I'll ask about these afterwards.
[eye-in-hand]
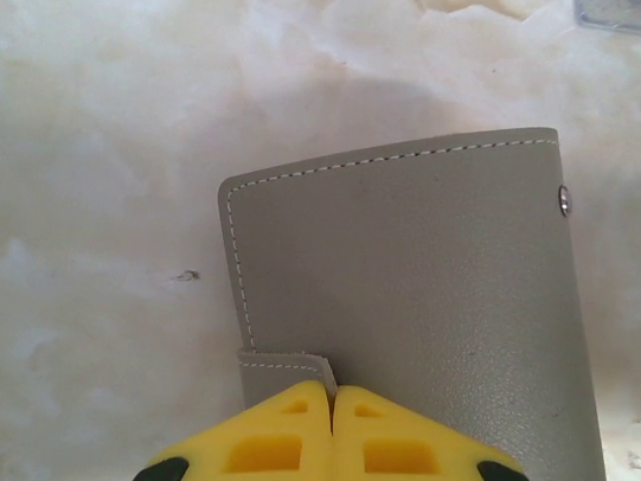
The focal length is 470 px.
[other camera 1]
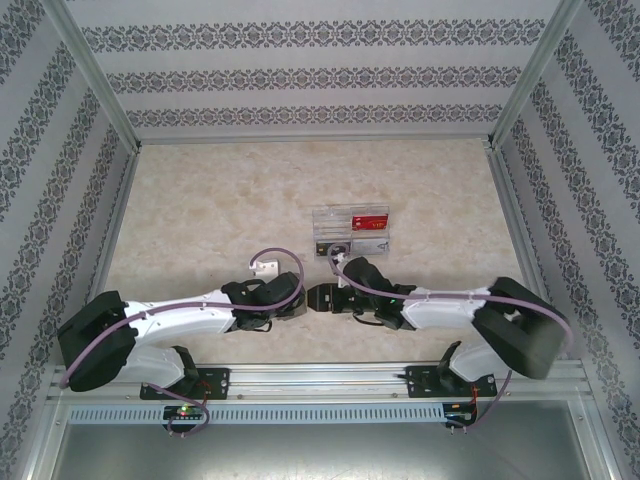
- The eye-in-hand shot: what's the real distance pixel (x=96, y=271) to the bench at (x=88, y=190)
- 22 mm
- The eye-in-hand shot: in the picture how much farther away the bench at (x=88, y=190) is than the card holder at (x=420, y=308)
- That's about 36 mm.
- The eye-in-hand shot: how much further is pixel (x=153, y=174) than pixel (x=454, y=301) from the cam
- Around 40 mm, I think.
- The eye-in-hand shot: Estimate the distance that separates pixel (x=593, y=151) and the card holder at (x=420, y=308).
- Close to 105 mm.
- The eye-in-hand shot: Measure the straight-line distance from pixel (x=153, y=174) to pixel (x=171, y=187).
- Roughly 6 mm.
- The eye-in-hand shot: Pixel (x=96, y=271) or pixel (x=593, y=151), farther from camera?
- Farther: pixel (x=593, y=151)
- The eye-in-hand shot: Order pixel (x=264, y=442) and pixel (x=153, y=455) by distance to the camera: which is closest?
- Pixel (x=264, y=442) is closest.
